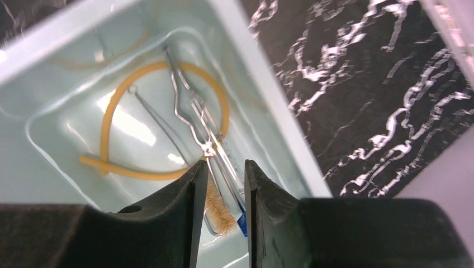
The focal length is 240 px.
in the image, relative to the bristle brush at (215, 209), is the tubing at (106, 128) left or right? Answer: left
Say whether the tubing at (106, 128) appears up or down from the bristle brush at (215, 209) in the image. Answer: up
